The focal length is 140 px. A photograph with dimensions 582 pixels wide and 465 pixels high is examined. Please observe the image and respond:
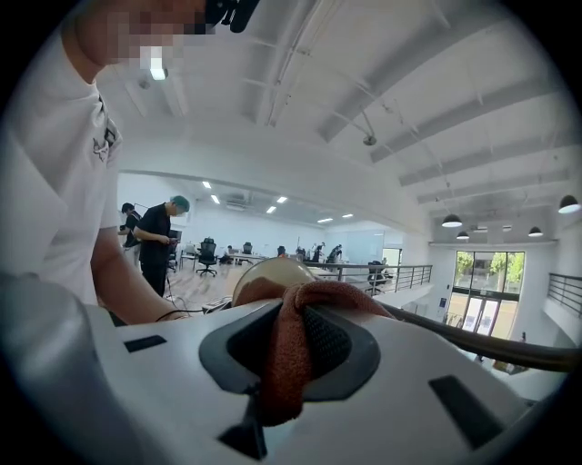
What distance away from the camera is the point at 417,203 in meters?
4.054

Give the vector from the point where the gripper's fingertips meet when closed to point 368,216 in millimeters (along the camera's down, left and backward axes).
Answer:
(-443, -1887, -3013)

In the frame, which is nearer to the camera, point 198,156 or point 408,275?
point 198,156

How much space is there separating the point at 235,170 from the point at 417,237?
6688 mm

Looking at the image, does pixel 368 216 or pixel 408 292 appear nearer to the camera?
pixel 368 216

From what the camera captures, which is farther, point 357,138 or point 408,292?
point 408,292

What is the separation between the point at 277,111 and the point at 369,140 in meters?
1.481

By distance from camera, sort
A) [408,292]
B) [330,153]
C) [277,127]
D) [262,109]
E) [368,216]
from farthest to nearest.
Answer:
1. [408,292]
2. [368,216]
3. [330,153]
4. [277,127]
5. [262,109]

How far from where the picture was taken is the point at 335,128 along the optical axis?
2.191 metres

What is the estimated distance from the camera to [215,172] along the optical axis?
187.3cm

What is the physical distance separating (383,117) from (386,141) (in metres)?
0.727

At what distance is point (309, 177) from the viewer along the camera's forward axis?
249.5 centimetres

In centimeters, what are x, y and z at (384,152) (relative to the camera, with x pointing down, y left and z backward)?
(-190.6, -217.2, -261.8)

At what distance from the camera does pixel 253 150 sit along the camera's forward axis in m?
2.091

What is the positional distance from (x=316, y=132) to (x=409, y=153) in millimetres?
2271

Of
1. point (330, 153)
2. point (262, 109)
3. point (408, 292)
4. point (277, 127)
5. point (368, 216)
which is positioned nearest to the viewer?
point (262, 109)

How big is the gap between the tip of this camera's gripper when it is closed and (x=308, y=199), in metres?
2.484

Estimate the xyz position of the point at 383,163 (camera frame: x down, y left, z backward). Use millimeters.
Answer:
(-1796, -2376, -2988)

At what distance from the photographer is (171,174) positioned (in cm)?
166.0

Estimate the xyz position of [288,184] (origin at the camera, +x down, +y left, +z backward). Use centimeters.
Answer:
(-84.0, 6.6, -234.0)

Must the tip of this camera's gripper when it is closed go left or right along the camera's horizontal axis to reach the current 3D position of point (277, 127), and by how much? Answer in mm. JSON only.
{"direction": "left", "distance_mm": 274}

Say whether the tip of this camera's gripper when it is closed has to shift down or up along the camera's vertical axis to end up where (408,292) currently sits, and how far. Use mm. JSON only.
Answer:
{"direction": "down", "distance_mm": 2086}

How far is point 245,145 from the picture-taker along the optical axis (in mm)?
2037

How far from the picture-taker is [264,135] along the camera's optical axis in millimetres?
2152

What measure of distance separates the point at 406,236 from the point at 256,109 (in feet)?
19.313

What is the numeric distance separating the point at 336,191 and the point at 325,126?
134.7cm

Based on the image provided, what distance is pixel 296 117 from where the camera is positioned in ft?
6.760
